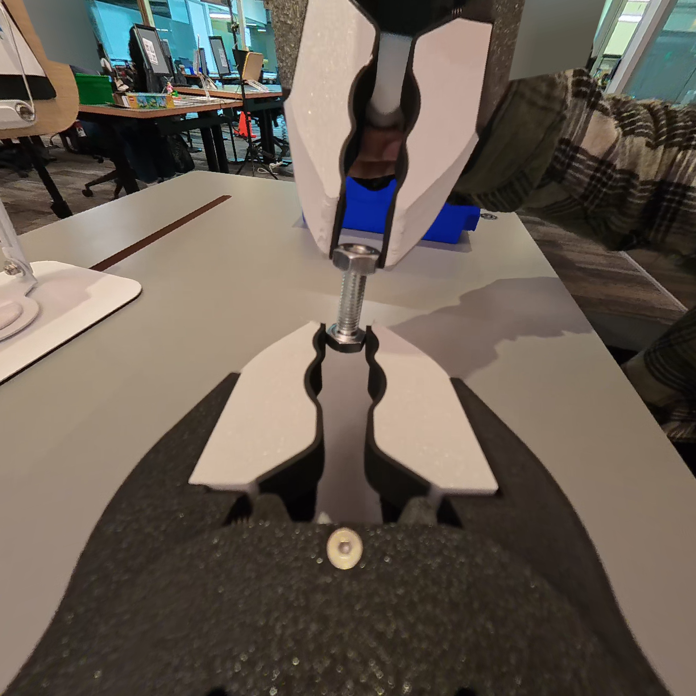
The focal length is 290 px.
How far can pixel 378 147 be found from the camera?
160mm

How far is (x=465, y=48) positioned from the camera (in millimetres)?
105

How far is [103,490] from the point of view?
176 mm

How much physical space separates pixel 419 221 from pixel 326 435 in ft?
0.517

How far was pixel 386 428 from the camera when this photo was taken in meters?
0.076

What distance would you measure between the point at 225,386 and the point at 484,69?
5.57 inches

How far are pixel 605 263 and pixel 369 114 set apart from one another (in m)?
2.953

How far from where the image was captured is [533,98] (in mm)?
191

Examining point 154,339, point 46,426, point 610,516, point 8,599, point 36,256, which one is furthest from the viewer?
point 36,256

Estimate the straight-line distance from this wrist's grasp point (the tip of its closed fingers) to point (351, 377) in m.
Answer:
0.116

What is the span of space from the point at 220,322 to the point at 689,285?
3131 millimetres

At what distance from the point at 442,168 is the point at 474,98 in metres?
0.029

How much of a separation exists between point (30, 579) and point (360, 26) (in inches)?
11.13

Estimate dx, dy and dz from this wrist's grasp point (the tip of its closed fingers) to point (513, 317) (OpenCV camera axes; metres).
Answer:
(0.192, -0.025, 0.193)

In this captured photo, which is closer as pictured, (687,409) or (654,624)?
(654,624)

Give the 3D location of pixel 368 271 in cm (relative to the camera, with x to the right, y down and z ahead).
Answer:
(0.8, -2.8, 10.8)

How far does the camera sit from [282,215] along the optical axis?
0.530 m

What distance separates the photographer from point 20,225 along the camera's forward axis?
208.0 centimetres

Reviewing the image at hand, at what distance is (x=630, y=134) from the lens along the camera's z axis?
243mm

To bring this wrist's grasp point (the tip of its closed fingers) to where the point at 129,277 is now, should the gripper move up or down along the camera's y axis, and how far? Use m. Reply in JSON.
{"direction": "up", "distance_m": 0.074}

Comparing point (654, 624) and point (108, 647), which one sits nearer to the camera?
point (108, 647)

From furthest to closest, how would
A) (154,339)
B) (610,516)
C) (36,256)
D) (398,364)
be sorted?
(36,256) → (154,339) → (610,516) → (398,364)

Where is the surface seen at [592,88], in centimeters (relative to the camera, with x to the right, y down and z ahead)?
(18.6, -19.7, 22.2)

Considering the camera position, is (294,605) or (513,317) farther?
(513,317)

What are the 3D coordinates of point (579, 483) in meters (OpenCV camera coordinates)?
(0.156, 0.091, 0.197)

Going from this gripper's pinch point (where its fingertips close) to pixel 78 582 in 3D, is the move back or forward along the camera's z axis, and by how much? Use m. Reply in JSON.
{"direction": "back", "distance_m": 0.096}

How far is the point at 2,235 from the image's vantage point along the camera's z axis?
283 millimetres
